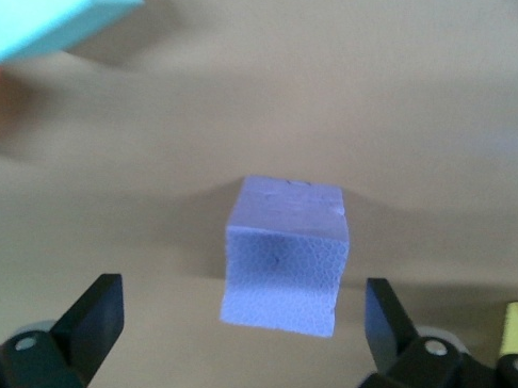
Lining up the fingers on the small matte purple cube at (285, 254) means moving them 0.7 inches right and 0.4 inches up.
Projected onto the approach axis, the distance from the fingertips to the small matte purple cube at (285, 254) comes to 0.9 inches.
